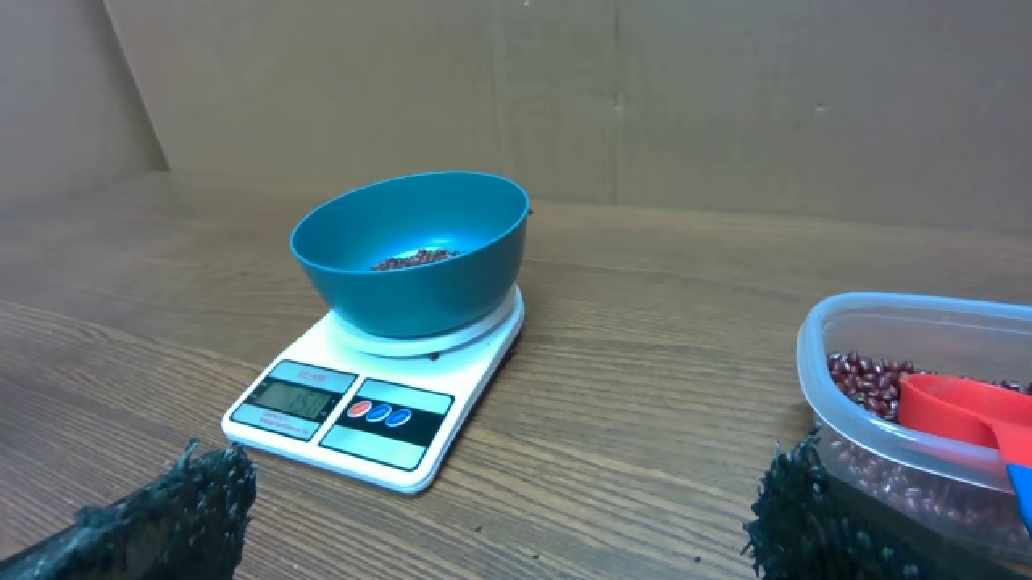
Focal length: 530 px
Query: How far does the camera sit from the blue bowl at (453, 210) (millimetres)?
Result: 449 mm.
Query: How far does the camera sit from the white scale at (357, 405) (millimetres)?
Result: 334 mm.
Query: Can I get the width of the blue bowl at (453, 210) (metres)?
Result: 0.138 m.
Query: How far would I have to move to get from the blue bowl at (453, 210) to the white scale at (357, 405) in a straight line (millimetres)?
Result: 189 mm.
